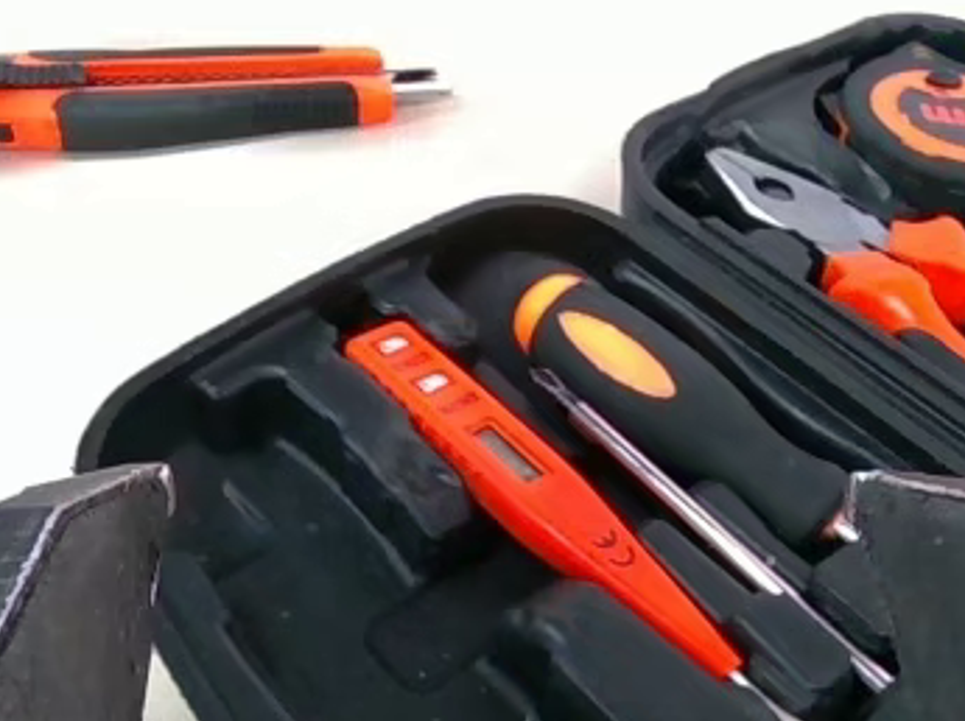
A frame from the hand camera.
A gripper closing on the slim orange tester screwdriver at (502,470) needs an opening of about 18 mm.
The distance from the orange-and-black screwdriver at (669,403) to the slim orange tester screwdriver at (502,470) is 38 mm.
For the orange-and-black screwdriver at (669,403), the width is 23 mm.
